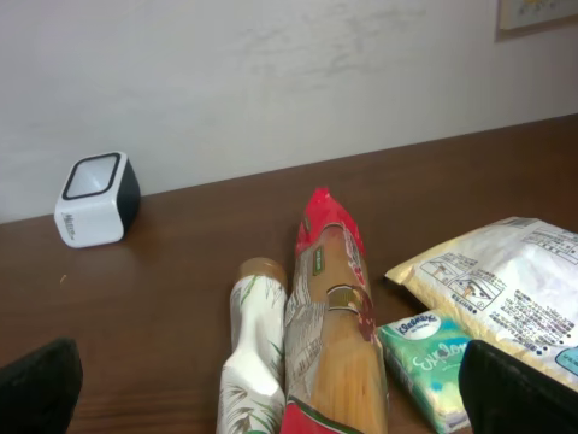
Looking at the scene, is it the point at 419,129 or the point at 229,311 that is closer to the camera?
the point at 229,311

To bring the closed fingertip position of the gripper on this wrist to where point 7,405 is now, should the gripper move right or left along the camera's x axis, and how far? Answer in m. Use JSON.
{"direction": "left", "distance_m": 0.045}

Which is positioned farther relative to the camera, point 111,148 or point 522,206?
point 111,148

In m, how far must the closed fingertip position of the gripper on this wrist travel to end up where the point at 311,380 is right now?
0.137

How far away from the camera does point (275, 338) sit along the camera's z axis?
10.81 inches

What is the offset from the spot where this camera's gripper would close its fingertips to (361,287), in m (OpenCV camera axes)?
(0.057, 0.016, 0.190)

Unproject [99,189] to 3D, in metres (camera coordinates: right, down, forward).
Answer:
(-0.255, -0.036, 0.510)

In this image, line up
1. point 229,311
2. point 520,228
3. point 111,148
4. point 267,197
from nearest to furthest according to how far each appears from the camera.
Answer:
point 520,228, point 229,311, point 267,197, point 111,148

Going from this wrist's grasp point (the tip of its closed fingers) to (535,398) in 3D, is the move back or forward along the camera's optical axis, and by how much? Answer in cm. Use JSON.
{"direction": "back", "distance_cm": 2.3}

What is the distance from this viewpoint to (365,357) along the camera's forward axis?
0.233 m

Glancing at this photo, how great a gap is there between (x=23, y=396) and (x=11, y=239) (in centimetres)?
63.6

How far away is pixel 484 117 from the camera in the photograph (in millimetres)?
607

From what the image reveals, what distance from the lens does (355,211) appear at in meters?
0.476

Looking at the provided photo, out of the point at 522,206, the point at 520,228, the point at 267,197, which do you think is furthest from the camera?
the point at 267,197

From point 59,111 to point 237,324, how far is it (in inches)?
18.75

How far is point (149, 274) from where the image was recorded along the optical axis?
435 millimetres

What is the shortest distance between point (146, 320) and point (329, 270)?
7.61 inches

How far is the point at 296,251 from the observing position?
367mm

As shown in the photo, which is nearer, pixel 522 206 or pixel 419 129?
pixel 522 206

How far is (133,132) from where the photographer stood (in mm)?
586

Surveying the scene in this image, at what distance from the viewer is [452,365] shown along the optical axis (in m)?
0.243

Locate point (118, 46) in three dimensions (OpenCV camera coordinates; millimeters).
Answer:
(-236, -235, 524)

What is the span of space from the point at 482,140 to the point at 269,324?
0.469 meters

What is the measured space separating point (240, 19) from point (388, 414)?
19.26 inches

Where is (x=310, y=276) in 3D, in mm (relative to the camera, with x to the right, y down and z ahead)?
(16, 46, 306)

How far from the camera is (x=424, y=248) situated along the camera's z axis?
395 mm
